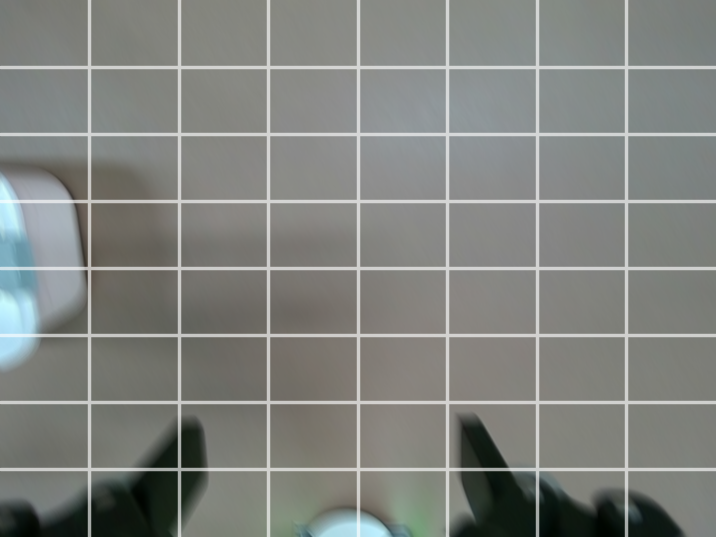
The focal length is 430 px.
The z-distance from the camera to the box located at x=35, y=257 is 485 millimeters.
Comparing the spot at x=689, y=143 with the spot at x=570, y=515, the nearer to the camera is the spot at x=570, y=515.
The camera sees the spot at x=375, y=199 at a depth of 578 millimeters.
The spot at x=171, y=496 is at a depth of 124 millimeters.
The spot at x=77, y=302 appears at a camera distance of 603 millimeters.
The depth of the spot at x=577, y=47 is 530 millimeters.
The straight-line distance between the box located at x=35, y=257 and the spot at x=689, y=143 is 810 millimeters.
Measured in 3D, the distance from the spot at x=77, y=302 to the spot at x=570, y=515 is 672 millimeters.
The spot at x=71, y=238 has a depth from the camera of 564 millimeters.
